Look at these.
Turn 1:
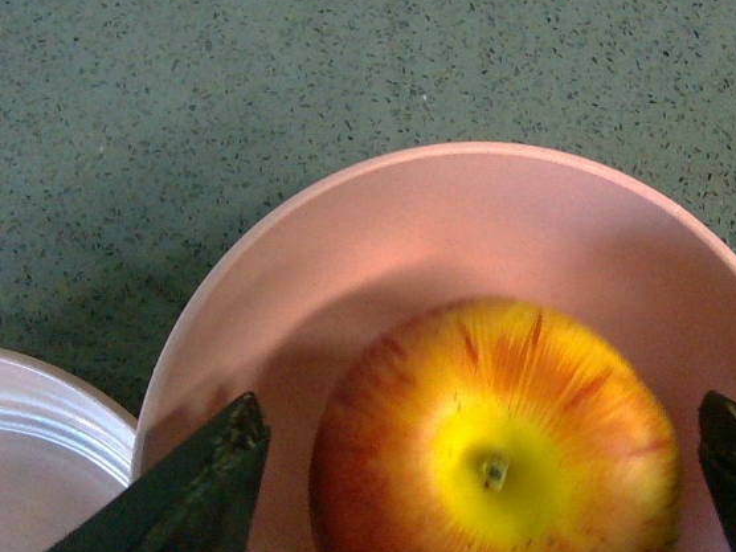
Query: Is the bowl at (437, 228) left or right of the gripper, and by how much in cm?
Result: left: 0.5 centimeters
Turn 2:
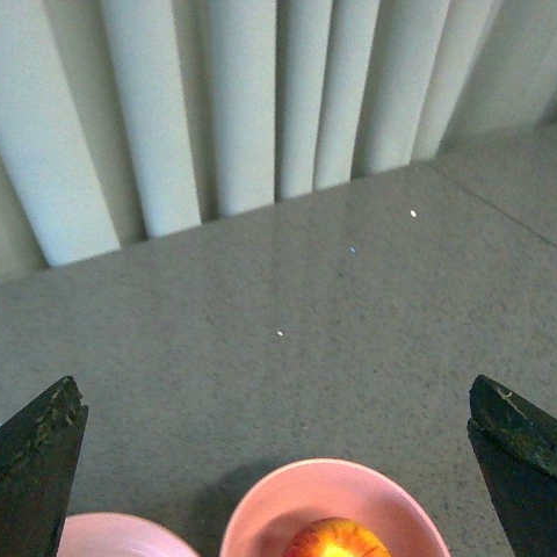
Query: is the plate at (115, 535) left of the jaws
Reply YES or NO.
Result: YES
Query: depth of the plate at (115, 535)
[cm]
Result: 30.1 centimeters
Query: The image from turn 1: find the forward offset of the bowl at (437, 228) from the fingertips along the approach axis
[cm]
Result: 4.4 centimeters
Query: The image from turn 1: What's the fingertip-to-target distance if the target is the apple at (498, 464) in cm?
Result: 1.9 centimeters
